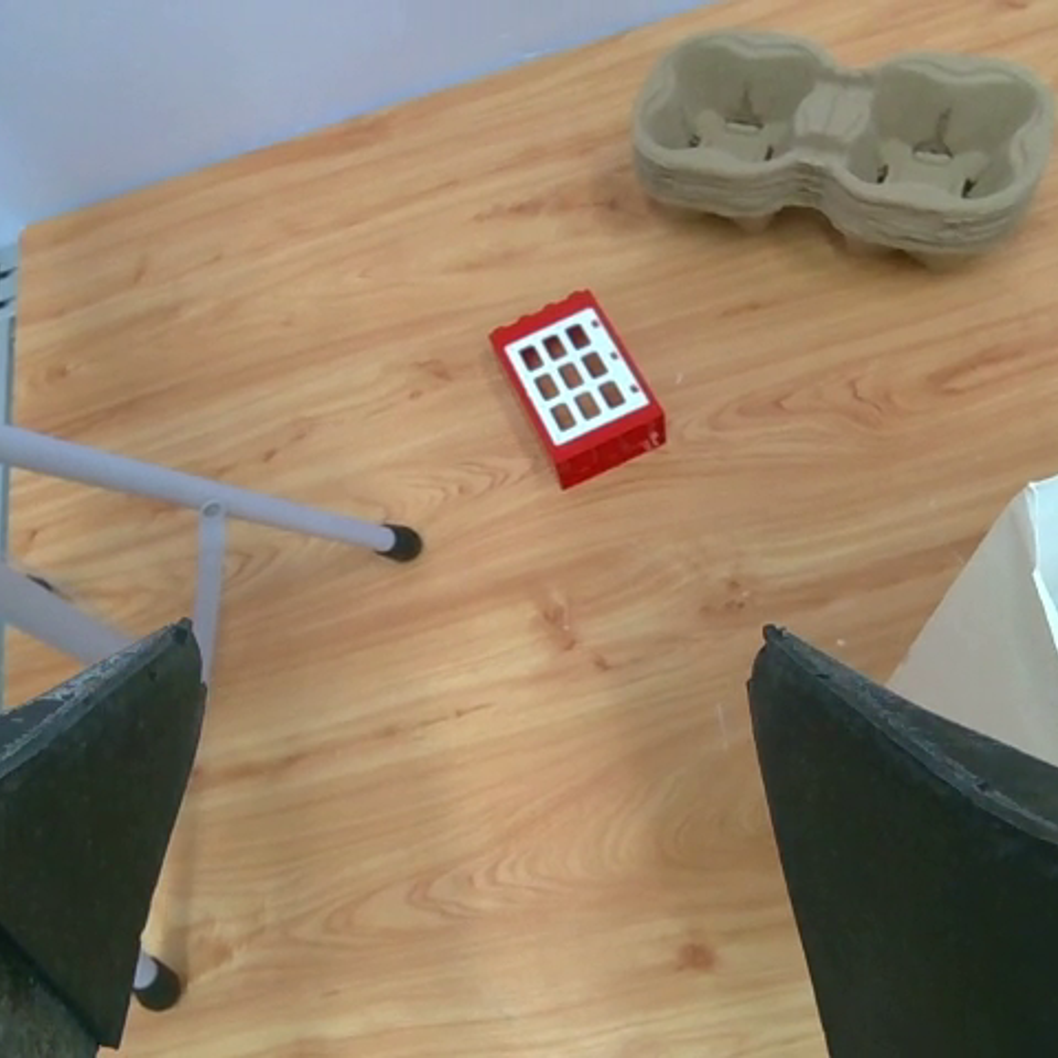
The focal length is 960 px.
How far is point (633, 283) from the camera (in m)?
0.578
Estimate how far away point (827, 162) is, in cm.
49.7
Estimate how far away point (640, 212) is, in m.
0.599
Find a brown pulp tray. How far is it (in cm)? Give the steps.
Pixel: (898, 144)
Edges: (637, 97), (1039, 176)
Span in pixels = sqrt((1039 - 637)^2 + (176 - 97)^2) = 410 px
Physical span: about 21.2 cm
Distance = focal length * physical span / span in pixels = 960 * 21.2 / 410 = 49.6 cm
